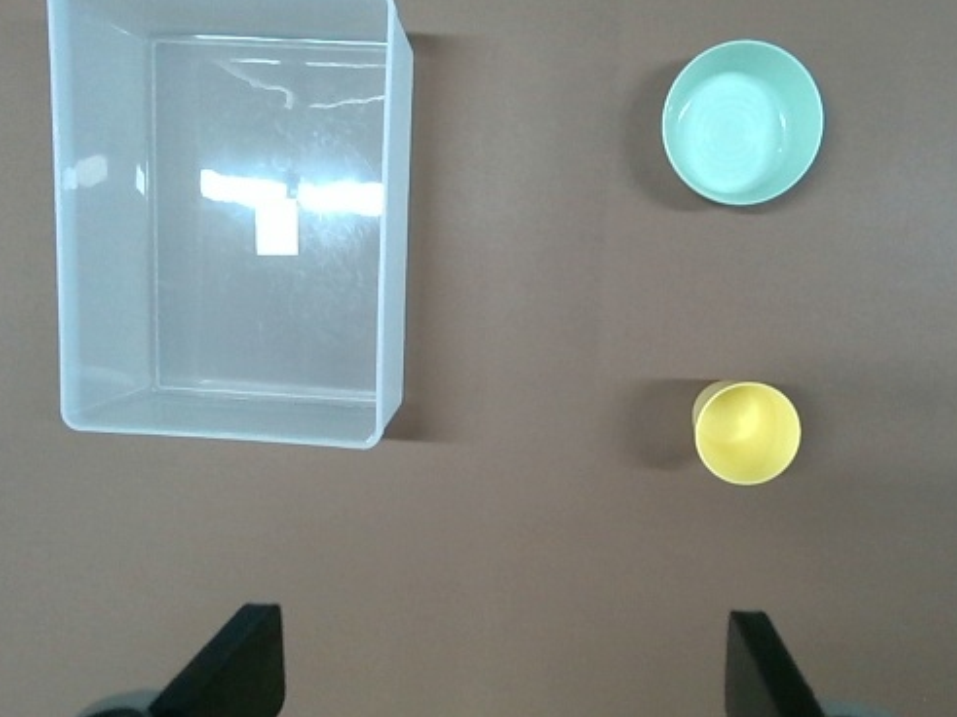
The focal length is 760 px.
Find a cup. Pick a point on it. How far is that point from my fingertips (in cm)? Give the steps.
Where the fingertips would meet: at (506, 652), depth ≈ 16.4 cm
Cup: at (747, 435), depth ≈ 60.3 cm
Forward = object depth - fingertip depth = 60.3 - 16.4 = 43.9 cm
Right of the fingertips ≈ 16.5 cm
Down from the fingertips ≈ -0.7 cm
Distance = √(forward² + right² + down²) = √(43.9² + 16.5² + (-0.7)²) = 46.9 cm
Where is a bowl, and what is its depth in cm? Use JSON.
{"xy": [743, 123], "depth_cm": 60.1}
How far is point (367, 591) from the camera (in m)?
0.662
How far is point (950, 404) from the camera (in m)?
0.625
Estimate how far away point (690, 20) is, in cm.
59.7
